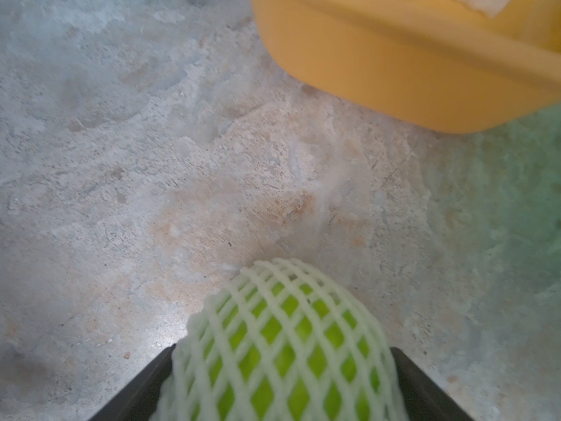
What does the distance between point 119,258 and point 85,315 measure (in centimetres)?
3.6

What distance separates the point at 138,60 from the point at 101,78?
2.3 centimetres

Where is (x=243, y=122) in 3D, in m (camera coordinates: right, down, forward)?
(-0.021, -0.045, 0.134)

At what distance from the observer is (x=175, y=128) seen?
13.5cm

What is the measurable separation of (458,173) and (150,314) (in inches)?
7.28

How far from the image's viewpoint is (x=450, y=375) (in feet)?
0.407

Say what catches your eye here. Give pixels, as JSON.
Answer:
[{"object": "orange tray", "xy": [427, 73]}]

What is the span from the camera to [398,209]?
0.129m

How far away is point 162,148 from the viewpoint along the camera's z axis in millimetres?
134

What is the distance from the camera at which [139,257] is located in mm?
131

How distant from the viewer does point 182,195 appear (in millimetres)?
133

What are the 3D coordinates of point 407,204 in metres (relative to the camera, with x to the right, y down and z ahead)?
(0.069, -0.003, 0.129)

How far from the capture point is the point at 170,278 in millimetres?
130

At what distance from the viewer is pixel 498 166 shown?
129 millimetres

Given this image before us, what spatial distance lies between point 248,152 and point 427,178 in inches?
3.90
